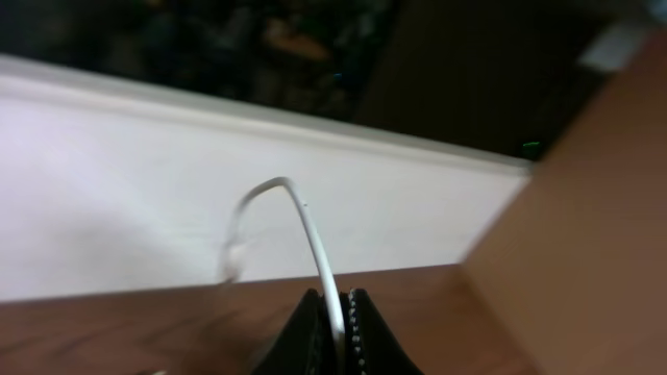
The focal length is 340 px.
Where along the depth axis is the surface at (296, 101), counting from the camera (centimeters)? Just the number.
58.4
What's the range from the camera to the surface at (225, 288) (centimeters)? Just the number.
69.1
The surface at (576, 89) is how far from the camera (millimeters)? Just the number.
878
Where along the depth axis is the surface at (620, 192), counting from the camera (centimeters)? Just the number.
73.7
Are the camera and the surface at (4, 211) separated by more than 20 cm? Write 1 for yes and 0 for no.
1
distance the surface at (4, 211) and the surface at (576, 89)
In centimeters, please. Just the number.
118.5
